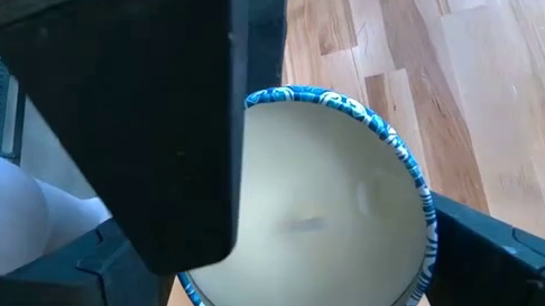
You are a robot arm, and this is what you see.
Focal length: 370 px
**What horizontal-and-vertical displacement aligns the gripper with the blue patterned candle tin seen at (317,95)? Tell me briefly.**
Shift it 0.1 cm right and 3.5 cm up.

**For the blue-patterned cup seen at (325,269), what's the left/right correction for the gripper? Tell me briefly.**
0.4 cm right, roughly.

